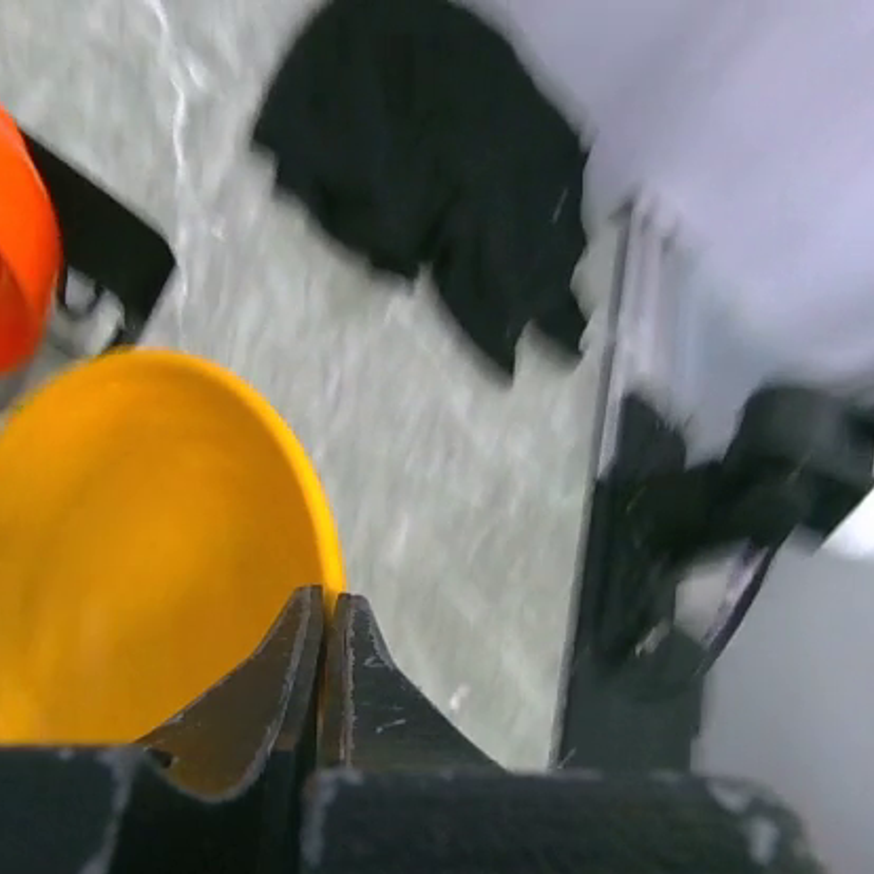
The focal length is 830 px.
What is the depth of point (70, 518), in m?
0.204
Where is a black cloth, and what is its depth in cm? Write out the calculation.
Pixel: (406, 125)
Opposite edges: (296, 41), (577, 261)
Size in the image = √((577 - 296)² + (261 - 41)²) = 357 px
True size ≈ 22.8 cm
Distance = focal length × true size / size in the image = 830 × 22.8 / 357 = 53.0 cm
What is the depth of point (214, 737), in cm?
8.1
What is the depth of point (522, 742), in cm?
44.1
